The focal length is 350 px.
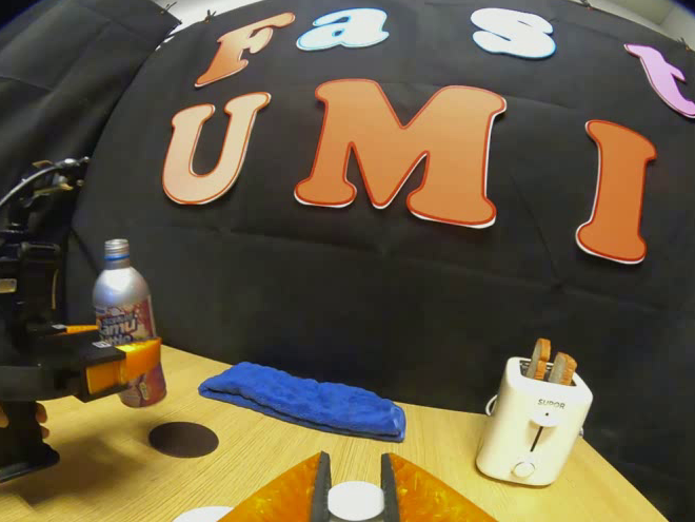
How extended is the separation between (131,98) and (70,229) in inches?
20.51

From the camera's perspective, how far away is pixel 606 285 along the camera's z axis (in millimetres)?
462

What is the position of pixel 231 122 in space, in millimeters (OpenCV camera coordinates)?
(-272, -383, 713)

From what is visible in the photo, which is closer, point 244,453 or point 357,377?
point 244,453

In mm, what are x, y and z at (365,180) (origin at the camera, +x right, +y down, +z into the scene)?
(33, -169, 607)

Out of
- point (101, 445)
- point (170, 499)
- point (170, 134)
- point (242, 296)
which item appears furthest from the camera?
point (170, 134)

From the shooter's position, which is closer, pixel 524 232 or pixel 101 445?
pixel 101 445

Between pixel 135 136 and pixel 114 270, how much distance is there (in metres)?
0.797

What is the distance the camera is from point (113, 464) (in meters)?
0.253

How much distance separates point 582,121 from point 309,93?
554 millimetres

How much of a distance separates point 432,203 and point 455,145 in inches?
5.16

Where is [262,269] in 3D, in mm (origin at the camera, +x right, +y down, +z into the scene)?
(-173, 17, 675)

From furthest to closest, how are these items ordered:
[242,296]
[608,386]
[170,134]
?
[170,134] → [242,296] → [608,386]

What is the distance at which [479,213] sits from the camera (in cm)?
53.8

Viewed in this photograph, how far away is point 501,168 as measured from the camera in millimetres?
522

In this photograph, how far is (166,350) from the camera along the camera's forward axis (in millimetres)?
723

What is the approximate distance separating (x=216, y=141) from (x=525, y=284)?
2.446 feet

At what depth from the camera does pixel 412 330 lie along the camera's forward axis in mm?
586

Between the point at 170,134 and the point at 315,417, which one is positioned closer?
the point at 315,417

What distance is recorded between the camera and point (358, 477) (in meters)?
0.340

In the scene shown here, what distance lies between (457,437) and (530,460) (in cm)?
18.5

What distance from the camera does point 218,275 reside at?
0.704m

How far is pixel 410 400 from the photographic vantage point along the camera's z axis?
0.593m
